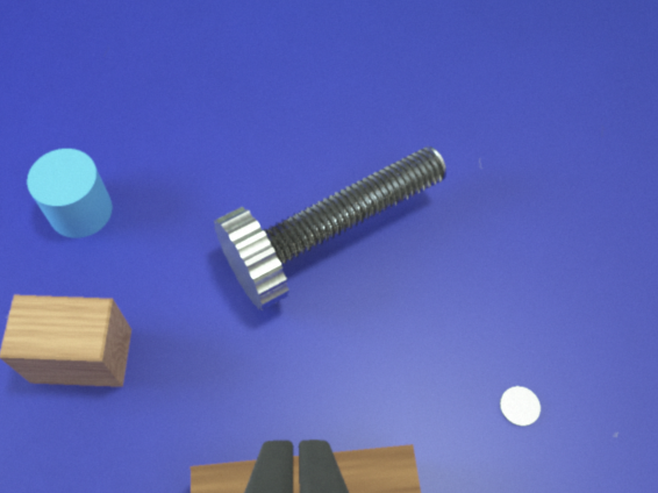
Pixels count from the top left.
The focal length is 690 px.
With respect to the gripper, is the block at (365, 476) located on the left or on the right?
Confirmed: right.
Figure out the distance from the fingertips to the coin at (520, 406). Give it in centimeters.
The coin at (520, 406) is 22.4 centimeters away.
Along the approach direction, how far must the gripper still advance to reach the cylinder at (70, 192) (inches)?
I'd say 8.7 inches.
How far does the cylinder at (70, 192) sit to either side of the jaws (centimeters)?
Should be 10.7 centimeters left.
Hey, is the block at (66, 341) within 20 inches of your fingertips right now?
Yes
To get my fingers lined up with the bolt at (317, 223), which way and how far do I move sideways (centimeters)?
Roughly 1.1 centimeters right for the bolt at (317, 223).
